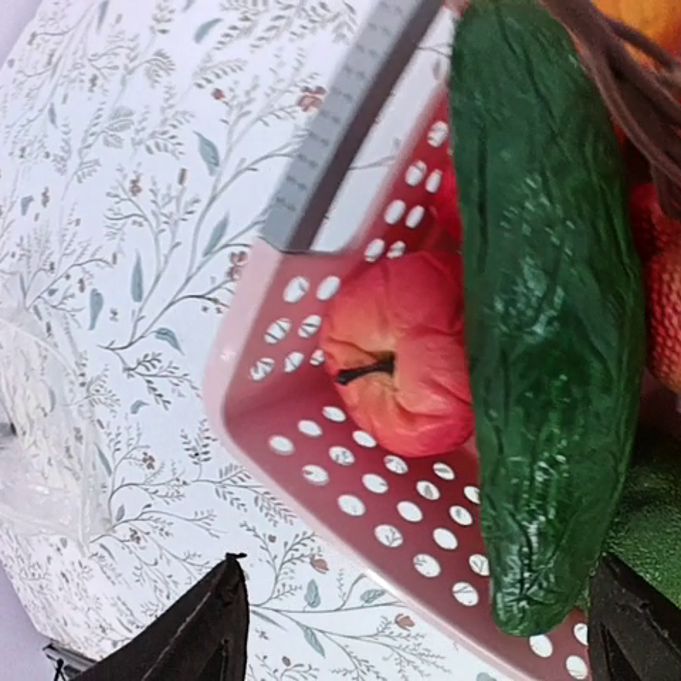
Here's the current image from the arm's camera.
Question: To get to the pink basket @ (402,517), does the cucumber @ (554,284) need to travel up or down in the frame?
Answer: down

Question: Is the cucumber @ (554,284) positioned on the right or on the left of the pink basket @ (402,517), as seen in the image?
Answer: right

Question: Benchmarked against the pink basket @ (402,517), is the cucumber @ (554,284) farther or closer from the viewer's standpoint?
Answer: closer

